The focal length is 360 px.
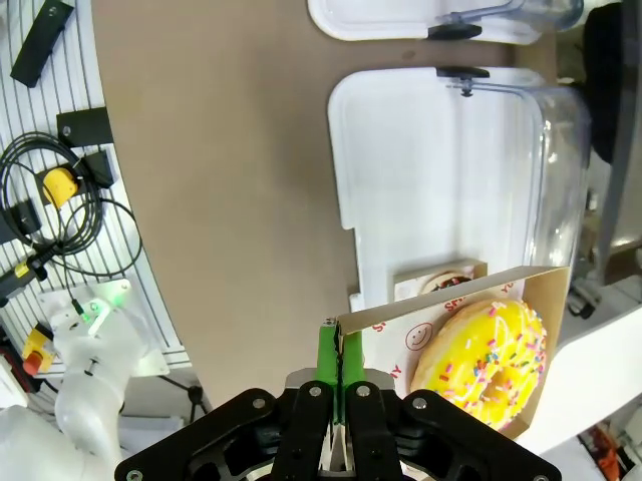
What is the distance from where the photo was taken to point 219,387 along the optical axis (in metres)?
0.556

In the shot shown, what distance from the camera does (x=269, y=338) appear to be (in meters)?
0.523

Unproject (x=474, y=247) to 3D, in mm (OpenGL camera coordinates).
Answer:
(222, 3, -497)

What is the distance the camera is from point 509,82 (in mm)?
385

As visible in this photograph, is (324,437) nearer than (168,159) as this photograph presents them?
Yes

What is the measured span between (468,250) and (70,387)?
64.0 cm

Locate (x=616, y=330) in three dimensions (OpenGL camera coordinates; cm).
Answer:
(79.9, -22.0, -73.7)

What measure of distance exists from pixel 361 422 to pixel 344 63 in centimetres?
37.9

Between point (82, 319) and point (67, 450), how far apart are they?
0.284 metres

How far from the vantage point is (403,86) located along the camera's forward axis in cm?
37.3

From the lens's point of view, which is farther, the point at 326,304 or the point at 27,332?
the point at 27,332

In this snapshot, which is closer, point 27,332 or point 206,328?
point 206,328

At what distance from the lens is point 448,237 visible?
0.483 m

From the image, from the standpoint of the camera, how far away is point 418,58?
0.377 metres

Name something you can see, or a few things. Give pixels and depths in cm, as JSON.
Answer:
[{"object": "yellow donut", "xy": [484, 362], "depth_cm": 16.1}]

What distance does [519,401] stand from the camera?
0.177 m

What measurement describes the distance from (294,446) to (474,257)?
0.485m

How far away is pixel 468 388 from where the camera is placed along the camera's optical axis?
6.38 inches
